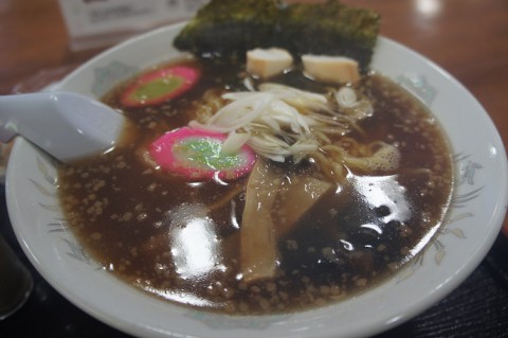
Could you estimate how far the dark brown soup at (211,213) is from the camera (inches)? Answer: 11.6
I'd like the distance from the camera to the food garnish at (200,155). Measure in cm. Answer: 31.8
